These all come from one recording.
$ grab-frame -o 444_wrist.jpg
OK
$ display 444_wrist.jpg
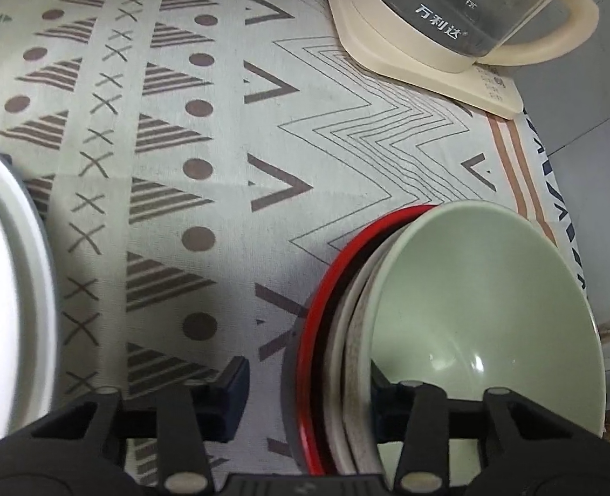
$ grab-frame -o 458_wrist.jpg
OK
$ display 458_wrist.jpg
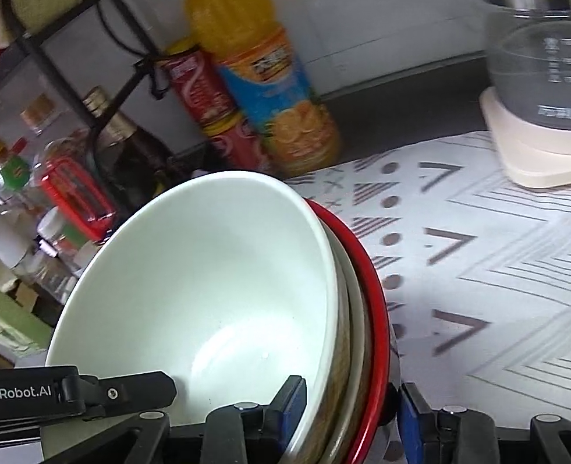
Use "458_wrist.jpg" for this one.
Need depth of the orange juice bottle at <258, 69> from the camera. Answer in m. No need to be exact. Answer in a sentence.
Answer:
The depth is 0.39 m.
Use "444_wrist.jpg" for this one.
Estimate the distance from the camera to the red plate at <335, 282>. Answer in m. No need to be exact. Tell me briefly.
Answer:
0.13 m from the camera.
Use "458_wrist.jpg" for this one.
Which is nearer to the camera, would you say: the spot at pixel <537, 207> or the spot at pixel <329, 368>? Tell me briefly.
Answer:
Going with the spot at pixel <329, 368>.
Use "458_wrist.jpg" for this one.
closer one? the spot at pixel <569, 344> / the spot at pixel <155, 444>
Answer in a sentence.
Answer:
The spot at pixel <155, 444> is closer.
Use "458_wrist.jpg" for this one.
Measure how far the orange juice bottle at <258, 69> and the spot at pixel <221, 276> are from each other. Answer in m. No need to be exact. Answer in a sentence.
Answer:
The distance is about 0.26 m.
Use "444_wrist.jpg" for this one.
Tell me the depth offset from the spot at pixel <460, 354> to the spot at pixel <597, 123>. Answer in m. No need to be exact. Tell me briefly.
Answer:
0.55 m behind.
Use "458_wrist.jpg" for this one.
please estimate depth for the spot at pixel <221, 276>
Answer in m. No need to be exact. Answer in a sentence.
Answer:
I'd say 0.20 m.
